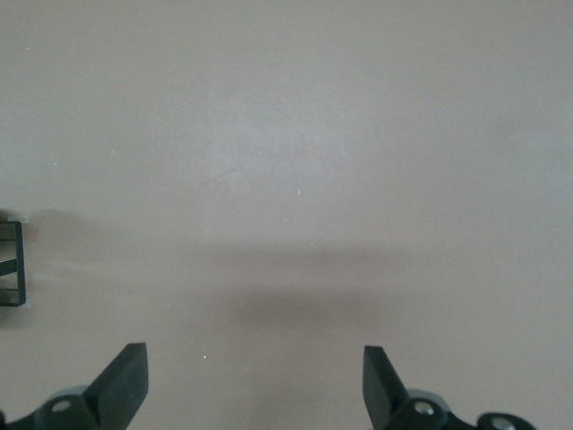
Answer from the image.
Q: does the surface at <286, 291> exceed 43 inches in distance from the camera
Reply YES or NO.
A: NO
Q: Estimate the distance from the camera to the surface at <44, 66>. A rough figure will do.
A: Depth: 21 inches.
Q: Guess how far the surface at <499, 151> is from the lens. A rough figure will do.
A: Its depth is about 22 inches.
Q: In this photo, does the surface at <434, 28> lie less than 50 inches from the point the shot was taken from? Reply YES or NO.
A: YES
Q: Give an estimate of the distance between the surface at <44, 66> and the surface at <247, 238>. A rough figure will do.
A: Looks like 15 inches.
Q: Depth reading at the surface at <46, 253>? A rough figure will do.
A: I'd estimate 22 inches.
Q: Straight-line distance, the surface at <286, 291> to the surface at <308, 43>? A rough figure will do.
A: ~15 inches
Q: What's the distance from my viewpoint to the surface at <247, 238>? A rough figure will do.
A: Roughly 22 inches from the viewpoint.
